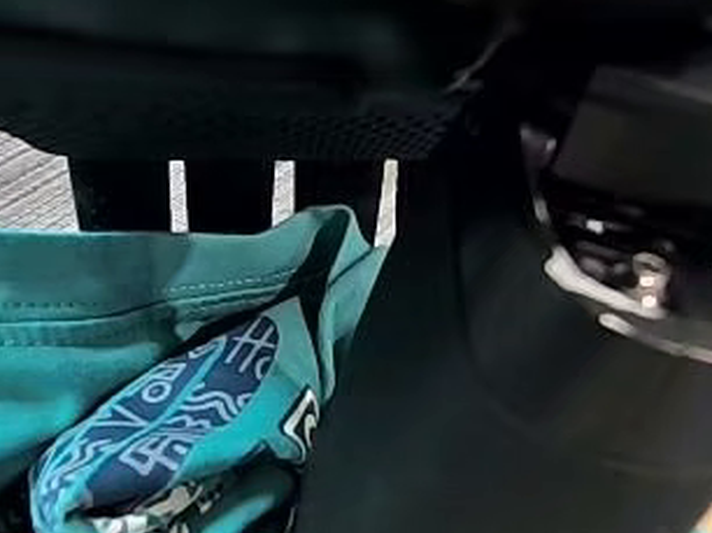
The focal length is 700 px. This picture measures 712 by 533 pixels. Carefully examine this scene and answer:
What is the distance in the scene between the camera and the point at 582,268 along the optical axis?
0.057 metres

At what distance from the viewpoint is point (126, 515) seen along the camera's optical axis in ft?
0.264

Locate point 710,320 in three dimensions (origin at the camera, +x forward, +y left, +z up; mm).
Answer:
(57, -27, -4)

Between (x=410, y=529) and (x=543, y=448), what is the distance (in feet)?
0.051

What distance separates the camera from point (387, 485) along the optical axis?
6.5cm

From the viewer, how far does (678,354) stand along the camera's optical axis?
5.3 centimetres

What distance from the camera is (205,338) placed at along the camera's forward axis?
9.7cm

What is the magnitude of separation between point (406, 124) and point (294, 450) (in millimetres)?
43

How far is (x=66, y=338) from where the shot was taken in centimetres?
8.6

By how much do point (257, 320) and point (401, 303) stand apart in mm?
40

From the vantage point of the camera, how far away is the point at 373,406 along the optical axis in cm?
6.6

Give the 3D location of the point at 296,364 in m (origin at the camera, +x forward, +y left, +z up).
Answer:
(0.095, 0.008, -0.013)

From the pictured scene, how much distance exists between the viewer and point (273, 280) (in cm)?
10.4

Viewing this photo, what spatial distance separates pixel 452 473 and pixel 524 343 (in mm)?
14

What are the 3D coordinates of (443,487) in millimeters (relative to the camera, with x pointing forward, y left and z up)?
(62, -7, -19)

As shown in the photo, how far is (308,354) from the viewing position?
0.098 metres
